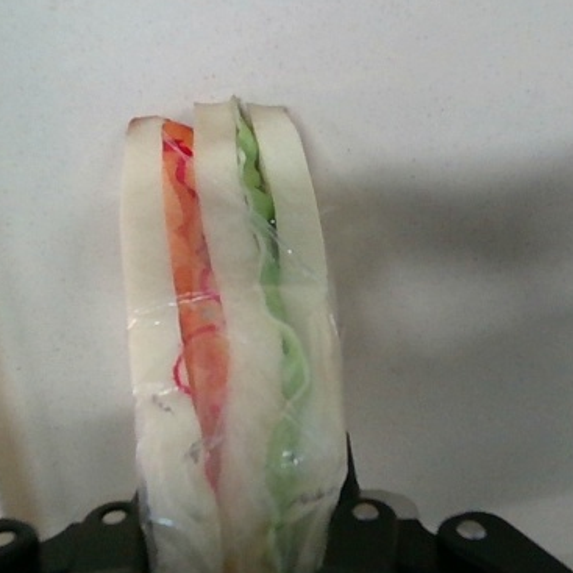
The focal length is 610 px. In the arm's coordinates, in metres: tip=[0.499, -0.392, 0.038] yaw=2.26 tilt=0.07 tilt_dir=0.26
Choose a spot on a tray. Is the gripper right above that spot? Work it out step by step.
Tray: at (503, 44)
Where the gripper would land: (259, 379)
Offset right in the image ≈ 0.070 m
Offset up in the image ≈ 0.103 m
Image right, in the arm's axes = (cos(yaw), sin(yaw)) = (cos(2.26), sin(2.26)) = (-0.636, 0.772)
Image up, in the arm's axes = (-sin(yaw), cos(yaw)) = (-0.772, -0.636)
Move = offset right × image right + offset up × image up = 0.070 × (-0.636, 0.772) + 0.103 × (-0.772, -0.636) = (-0.124, -0.011) m
Target = tip + move = (0.499, -0.392) + (-0.124, -0.011) = (0.375, -0.403) m
Distance to move = √((-0.124)² + (-0.011)²) = 0.124 m
Lined up (within 0.02 m)? 0.124 ≥ 0.02, so no
